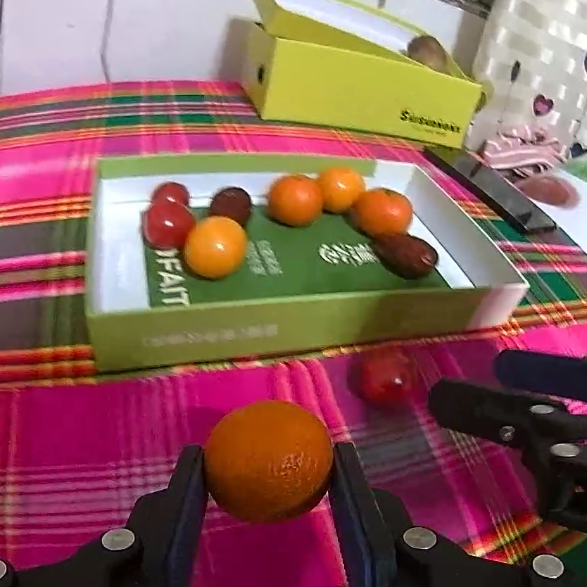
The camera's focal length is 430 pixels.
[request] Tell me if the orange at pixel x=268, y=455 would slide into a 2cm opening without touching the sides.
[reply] no
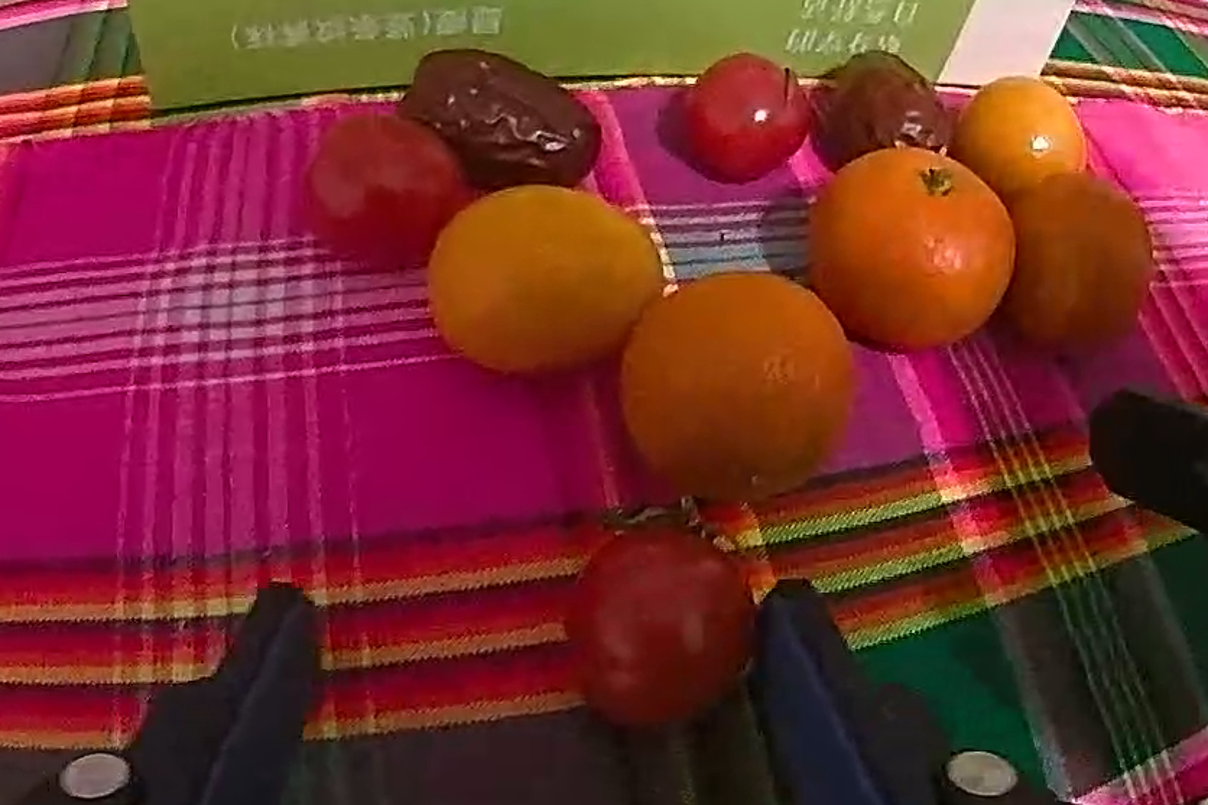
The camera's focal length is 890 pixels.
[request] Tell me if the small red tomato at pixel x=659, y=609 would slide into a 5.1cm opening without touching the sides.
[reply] yes
